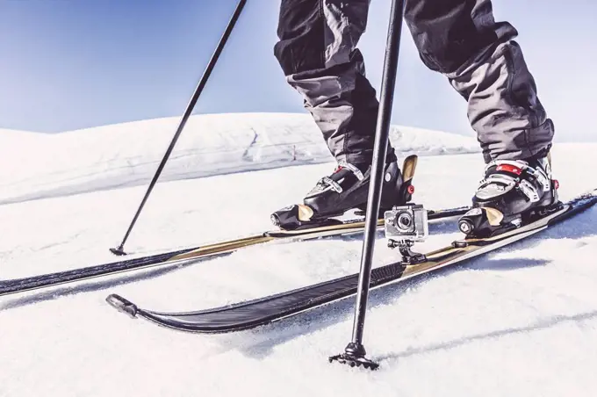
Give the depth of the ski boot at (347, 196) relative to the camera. 5.9 ft
